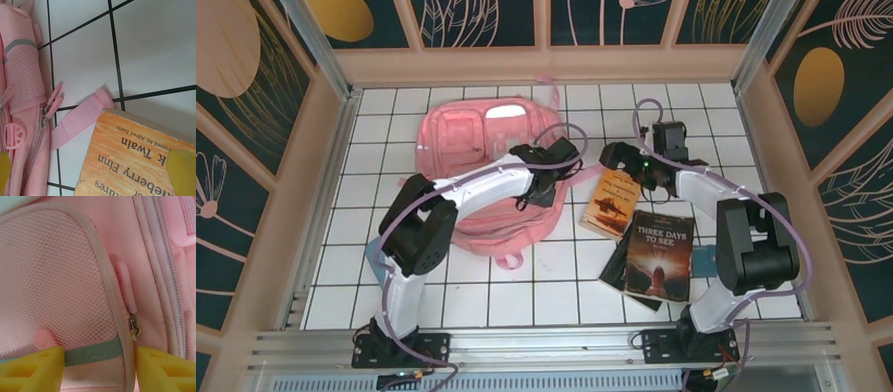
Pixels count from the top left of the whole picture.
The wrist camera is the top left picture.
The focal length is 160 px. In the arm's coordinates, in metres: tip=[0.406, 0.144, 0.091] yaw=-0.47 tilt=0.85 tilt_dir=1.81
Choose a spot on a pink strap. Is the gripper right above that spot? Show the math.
Pink strap: pixel (76, 118)
Spot straight below the gripper: (126, 147)
Gap right in the picture ≈ -0.073 m
Gap up in the picture ≈ 0.027 m
Picture right, in the arm's axes = (cos(yaw), sin(yaw)) = (cos(-0.47), sin(-0.47)) = (0.892, -0.453)
Picture up, in the arm's axes = (-sin(yaw), cos(yaw)) = (0.453, 0.892)
Move = gap right · picture right + gap up · picture up = -0.073 · (0.892, -0.453) + 0.027 · (0.453, 0.892) = (-0.053, 0.057) m
New position = tip + move = (0.406, 0.144) + (-0.053, 0.057) = (0.353, 0.201) m
Length of the move = √((-0.053)² + 0.057²) = 0.078 m
Lined up (within 0.02 m)? 0.078 ≥ 0.02, so no
